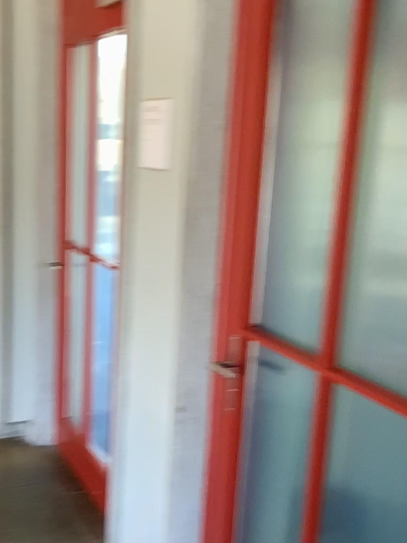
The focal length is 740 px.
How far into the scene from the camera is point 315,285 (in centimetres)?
214

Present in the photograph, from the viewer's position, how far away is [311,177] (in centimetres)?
212

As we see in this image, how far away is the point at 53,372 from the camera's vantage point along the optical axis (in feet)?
12.2

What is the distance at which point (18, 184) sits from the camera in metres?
3.87

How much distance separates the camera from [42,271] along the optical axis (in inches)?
155

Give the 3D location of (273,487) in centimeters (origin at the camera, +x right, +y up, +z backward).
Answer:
(23, -70, -236)

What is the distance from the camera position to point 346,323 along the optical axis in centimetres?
160

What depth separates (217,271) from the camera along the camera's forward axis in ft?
6.86

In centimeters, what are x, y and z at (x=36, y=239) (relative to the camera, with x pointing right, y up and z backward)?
(-87, 16, -391)

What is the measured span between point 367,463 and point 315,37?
3.92ft

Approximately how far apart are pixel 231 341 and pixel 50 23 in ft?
7.42

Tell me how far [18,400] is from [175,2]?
252cm

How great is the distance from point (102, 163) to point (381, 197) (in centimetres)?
216

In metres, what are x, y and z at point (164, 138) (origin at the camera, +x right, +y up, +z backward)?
(-0.12, 0.42, -2.38)

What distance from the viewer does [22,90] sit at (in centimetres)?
378

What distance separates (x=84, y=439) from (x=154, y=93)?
1810mm

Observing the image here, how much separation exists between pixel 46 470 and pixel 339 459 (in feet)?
7.40

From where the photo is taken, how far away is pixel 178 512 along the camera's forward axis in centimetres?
228
